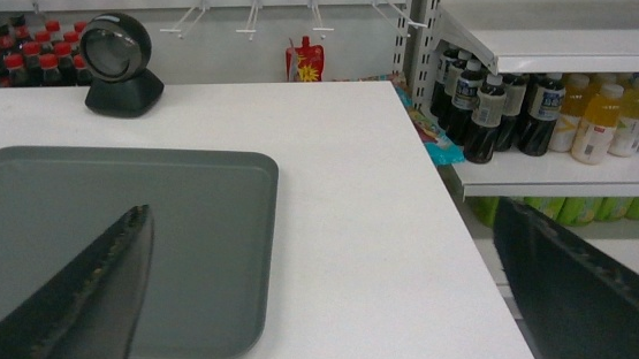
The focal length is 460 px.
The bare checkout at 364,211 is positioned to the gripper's right.
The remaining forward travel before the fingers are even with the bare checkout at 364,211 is 288 mm.
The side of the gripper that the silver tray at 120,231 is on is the left.
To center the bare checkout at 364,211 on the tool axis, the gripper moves 74 mm right and 258 mm down.
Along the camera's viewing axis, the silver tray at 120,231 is 87 mm out.
